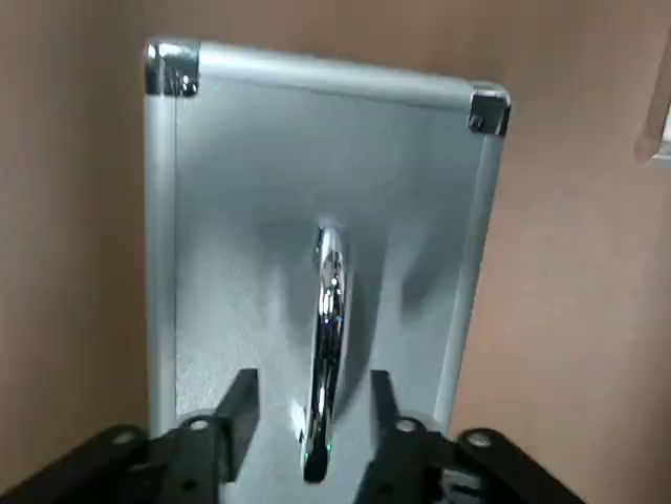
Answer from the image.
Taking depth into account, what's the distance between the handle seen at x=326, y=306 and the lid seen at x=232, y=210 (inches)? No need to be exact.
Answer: 2 inches.
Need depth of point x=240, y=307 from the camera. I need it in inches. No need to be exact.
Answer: 7 inches.
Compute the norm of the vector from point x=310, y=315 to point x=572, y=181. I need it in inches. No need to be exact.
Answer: 12 inches.
